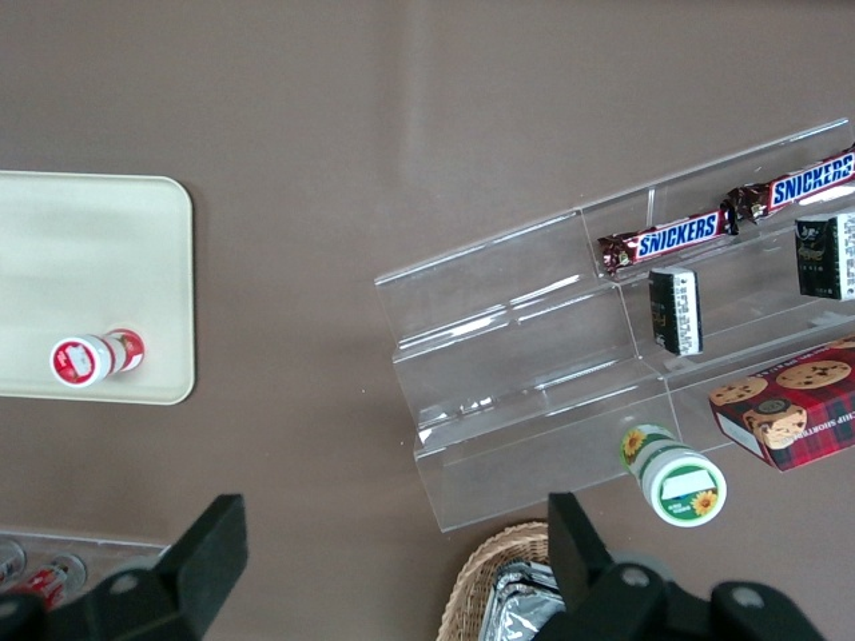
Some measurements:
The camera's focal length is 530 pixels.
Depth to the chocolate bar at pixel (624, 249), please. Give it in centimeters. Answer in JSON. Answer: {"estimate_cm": 49.8}
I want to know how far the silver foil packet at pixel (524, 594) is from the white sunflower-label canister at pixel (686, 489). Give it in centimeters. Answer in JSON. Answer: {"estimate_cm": 28.3}
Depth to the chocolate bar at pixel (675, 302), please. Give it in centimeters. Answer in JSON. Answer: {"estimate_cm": 44.9}
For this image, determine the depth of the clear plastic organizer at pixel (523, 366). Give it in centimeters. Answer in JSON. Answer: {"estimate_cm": 58.0}
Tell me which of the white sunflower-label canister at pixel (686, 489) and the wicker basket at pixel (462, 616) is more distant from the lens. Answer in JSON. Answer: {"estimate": "wicker basket"}
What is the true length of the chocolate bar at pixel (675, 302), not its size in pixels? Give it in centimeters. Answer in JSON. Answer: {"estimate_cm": 7.5}
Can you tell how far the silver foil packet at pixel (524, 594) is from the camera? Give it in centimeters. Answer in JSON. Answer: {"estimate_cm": 55.3}
